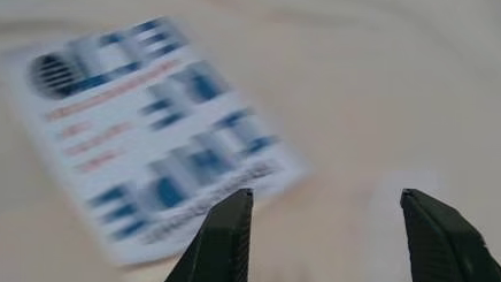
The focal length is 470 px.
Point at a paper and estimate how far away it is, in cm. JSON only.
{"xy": [137, 123], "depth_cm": 34.6}
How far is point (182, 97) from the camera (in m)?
0.36
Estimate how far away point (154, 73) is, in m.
0.37
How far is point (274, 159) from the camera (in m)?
0.34
